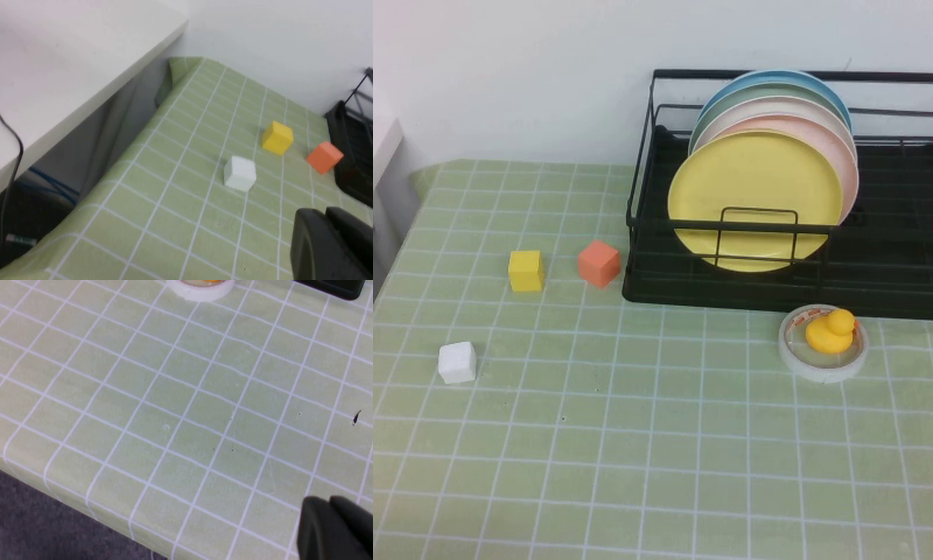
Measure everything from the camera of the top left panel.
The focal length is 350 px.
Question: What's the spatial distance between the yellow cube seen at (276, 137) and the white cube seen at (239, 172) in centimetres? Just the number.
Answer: 14.8

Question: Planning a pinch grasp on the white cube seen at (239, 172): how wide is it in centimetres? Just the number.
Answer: 4.6

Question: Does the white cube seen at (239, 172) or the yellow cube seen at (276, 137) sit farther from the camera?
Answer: yellow cube

